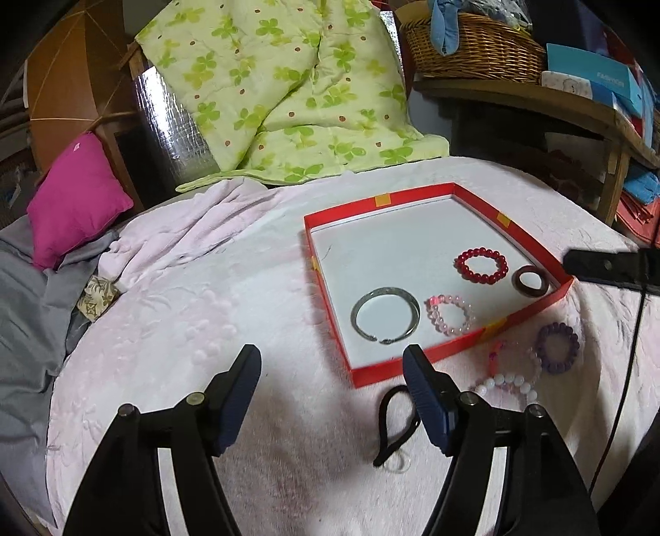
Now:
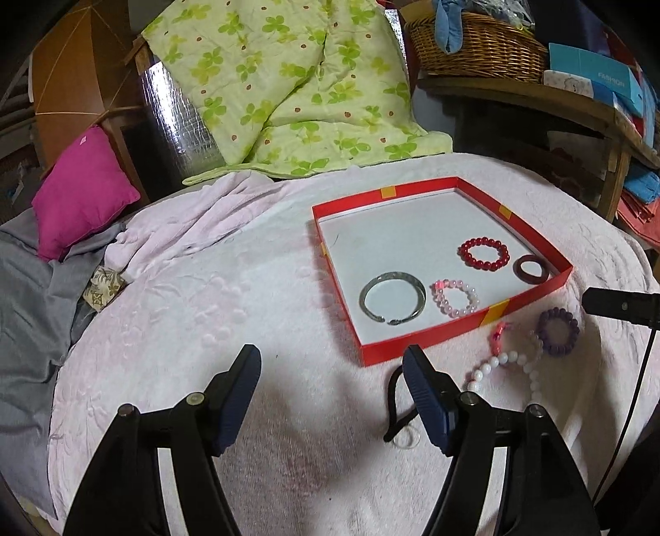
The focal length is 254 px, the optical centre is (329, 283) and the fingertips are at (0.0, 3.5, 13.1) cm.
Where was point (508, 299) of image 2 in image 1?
[506, 315]
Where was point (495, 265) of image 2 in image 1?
[493, 278]
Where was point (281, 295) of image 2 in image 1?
[272, 310]
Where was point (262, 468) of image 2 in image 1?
[253, 489]
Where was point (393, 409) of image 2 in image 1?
[384, 432]
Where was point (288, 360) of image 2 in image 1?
[279, 379]
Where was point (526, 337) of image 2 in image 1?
[525, 354]
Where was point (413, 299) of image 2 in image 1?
[407, 316]
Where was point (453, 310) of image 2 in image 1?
[449, 328]
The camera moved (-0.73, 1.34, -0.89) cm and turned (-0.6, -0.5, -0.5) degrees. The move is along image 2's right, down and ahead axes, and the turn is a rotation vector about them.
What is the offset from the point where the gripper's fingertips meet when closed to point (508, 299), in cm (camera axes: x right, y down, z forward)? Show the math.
Match in image 1: (506, 315)
Lens distortion: too large to triangulate
Depth by eye ≈ 17.9 cm
Right of the camera ≈ 15.4 cm
Down from the camera ≈ 1.5 cm
Offset = (right, down, depth) − fingertips = (15.4, 1.5, 17.9) − (0.0, 3.5, 13.1) = (15.4, -2.0, 4.8) cm
Between the fingers? no
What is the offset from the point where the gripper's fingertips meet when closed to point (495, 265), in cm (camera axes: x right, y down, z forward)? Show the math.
Match in image 1: (493, 278)
Lens distortion: too large to triangulate
Depth by eye ≈ 23.8 cm
Right of the camera ≈ 18.5 cm
Down from the camera ≈ -1.9 cm
Offset = (right, down, depth) − fingertips = (18.5, -1.9, 23.8) − (0.0, 3.5, 13.1) = (18.5, -5.4, 10.7) cm
Between the fingers? no
